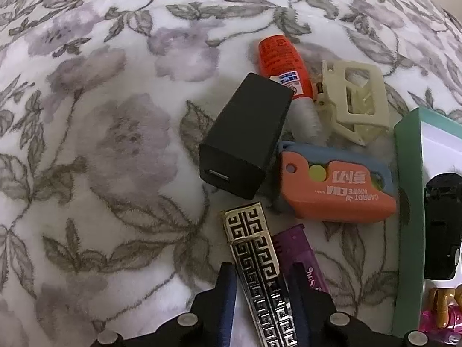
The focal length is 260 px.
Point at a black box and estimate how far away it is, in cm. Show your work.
Position in the image: (238, 149)
Edge pixels: (215, 120), (276, 148)
Span in the image = √((276 − 215)² + (148 − 120)²) = 67 px
Real span ≈ 2.9 cm
Depth = focal length × real span ÷ span in the image = 260 × 2.9 ÷ 67 = 11.3 cm
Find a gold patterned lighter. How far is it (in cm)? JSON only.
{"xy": [247, 230], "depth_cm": 12.5}
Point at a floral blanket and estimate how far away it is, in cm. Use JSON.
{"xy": [71, 90], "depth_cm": 13.7}
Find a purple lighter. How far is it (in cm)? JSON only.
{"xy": [292, 248], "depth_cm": 13.2}
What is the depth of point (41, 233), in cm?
11.6
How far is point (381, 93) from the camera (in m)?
0.141
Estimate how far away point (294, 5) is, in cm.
18.3
